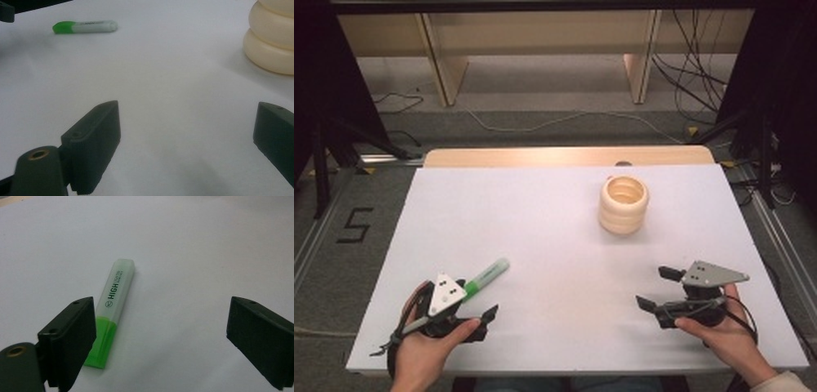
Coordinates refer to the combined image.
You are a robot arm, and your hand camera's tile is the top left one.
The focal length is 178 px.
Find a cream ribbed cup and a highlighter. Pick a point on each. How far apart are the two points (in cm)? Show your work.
Cream ribbed cup: at (293, 41), depth ~ 18.0 cm
Highlighter: at (85, 27), depth ~ 32.5 cm
Gap across the image ~ 29.1 cm
Depth gap = 32.5 - 18.0 = 14.5 cm
Total distance = sqrt(gap across the image**2 + depth gap**2) = sqrt(29.1**2 + 14.5**2) = 32.5 cm
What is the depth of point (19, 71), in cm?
25.8
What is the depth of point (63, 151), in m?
0.063
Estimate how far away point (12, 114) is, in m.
0.201
